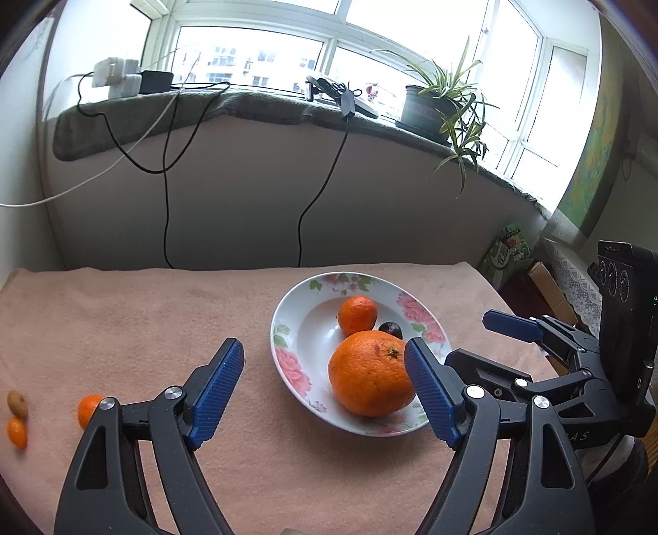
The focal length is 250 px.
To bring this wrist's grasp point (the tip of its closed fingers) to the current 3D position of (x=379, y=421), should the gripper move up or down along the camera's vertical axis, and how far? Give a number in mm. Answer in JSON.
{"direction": "down", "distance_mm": 76}

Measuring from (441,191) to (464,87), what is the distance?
26.5 centimetres

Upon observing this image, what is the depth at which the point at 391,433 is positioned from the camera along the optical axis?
5.96 inches

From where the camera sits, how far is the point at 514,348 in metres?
0.297

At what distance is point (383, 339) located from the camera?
17.9cm

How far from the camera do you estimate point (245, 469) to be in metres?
0.133

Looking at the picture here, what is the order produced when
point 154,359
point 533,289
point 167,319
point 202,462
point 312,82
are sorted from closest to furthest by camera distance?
1. point 202,462
2. point 154,359
3. point 167,319
4. point 312,82
5. point 533,289

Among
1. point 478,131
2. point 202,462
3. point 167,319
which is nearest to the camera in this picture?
point 202,462

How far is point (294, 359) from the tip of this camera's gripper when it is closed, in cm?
7.7

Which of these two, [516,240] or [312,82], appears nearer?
[312,82]

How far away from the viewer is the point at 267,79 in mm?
843

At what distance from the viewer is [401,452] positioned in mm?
165

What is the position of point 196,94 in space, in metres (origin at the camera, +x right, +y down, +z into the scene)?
(-0.176, -0.247, 0.249)

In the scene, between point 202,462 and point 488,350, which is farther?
point 488,350

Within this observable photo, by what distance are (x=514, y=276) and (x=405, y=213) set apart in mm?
532

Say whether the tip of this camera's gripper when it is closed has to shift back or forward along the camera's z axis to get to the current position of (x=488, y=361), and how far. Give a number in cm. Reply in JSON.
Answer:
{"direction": "back", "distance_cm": 2.0}

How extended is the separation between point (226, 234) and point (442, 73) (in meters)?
0.617

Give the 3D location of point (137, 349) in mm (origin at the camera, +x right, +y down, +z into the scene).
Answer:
(-166, 67, 173)

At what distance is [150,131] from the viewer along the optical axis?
0.247 meters

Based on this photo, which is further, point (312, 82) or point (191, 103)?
point (312, 82)

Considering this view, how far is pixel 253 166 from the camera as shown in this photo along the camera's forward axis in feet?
1.118

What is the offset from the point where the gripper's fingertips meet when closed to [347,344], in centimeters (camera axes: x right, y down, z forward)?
(1.7, 1.7, 5.0)

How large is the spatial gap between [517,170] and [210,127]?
2.157 metres

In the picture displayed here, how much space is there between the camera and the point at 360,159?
0.394 meters

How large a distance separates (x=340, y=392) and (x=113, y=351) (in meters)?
0.202

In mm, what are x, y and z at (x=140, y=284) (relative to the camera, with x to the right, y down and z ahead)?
(-203, 11, 225)

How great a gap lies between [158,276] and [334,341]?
8.14 inches
